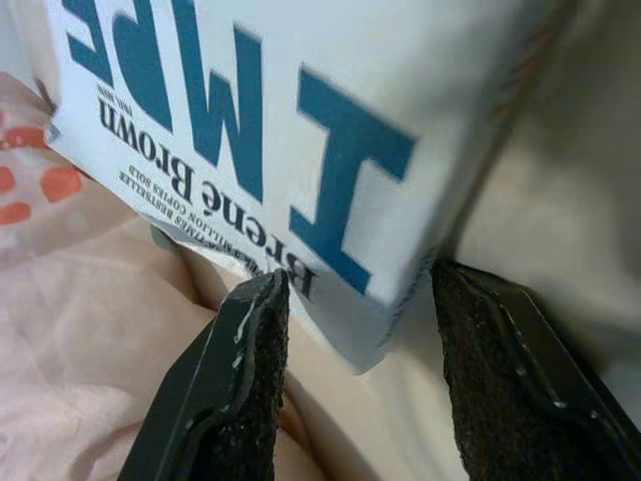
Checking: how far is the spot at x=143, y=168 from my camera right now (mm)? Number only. 149
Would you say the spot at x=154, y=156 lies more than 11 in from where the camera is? No
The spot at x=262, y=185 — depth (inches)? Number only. 4.2
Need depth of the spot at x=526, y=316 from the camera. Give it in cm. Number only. 7.1
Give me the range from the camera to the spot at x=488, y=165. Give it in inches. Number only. 3.0
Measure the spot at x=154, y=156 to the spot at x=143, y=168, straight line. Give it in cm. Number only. 1.3
